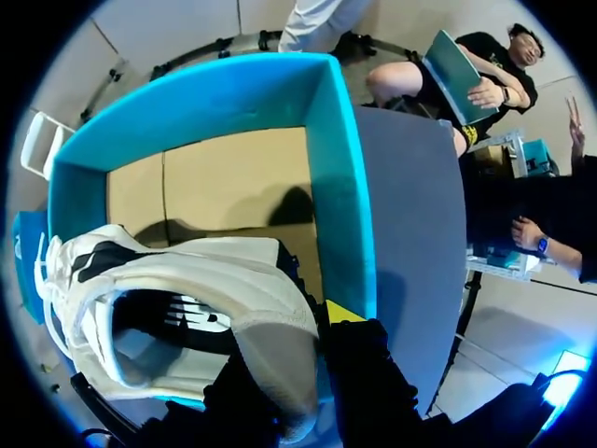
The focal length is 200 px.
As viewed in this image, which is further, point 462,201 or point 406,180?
point 462,201

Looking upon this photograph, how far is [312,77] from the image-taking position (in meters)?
0.138

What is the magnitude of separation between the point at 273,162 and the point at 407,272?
0.264 metres

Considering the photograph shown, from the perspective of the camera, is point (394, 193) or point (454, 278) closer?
point (394, 193)

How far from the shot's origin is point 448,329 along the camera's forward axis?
328 mm

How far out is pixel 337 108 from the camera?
0.126 meters

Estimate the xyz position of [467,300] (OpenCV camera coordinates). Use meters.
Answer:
(1.457, 0.656, 1.310)

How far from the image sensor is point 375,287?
13.0 cm

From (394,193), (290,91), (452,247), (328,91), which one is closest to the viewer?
(328,91)

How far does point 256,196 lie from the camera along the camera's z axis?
0.241 m

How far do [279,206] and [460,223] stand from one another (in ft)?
1.151

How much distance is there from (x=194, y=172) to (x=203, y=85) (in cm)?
13.3

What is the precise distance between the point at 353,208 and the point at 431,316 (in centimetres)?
33.2

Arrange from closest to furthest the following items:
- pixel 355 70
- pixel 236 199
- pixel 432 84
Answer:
pixel 236 199
pixel 432 84
pixel 355 70

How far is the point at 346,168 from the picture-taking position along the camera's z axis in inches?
5.22

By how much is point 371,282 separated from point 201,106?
0.223 metres

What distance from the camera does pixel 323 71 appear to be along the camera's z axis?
0.130 metres

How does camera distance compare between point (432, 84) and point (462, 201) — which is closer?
point (462, 201)

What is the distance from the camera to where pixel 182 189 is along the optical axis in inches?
8.72

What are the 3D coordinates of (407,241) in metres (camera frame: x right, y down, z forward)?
(0.154, 0.019, 0.290)

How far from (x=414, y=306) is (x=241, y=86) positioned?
40.0cm

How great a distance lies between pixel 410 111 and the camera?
44.66 inches

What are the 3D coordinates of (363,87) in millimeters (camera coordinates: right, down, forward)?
(370, -1013, 1094)
